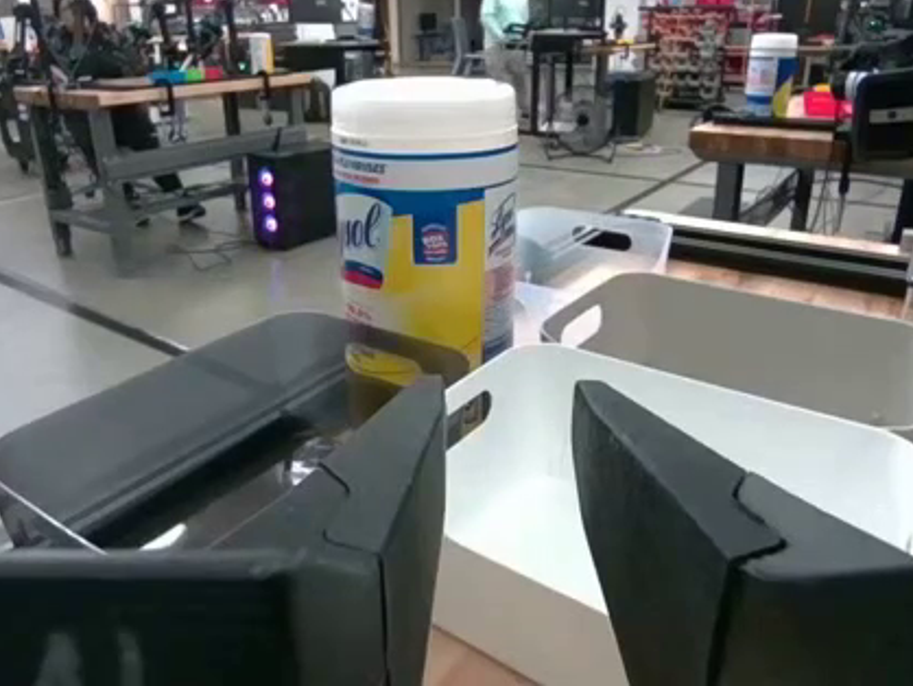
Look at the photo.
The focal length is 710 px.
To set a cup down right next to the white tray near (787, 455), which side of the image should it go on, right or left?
Right.
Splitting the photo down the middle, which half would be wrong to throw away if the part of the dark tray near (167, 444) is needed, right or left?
Left.
